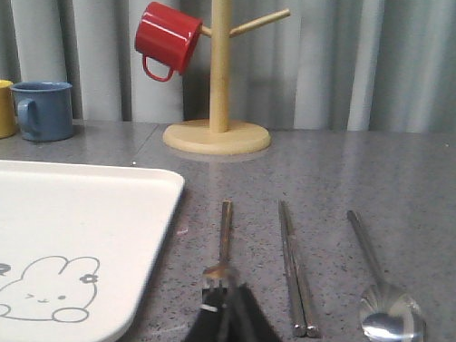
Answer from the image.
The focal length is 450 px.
Would someone who claims the spoon at (383, 298) lies left of the image centre be mistaken?
yes
Would the spoon at (383, 298) have to move rightward in the picture to reach its centre?
no
Which half of the photo should I crop off to remove the part of the tray at (44, 230), right or left?
left
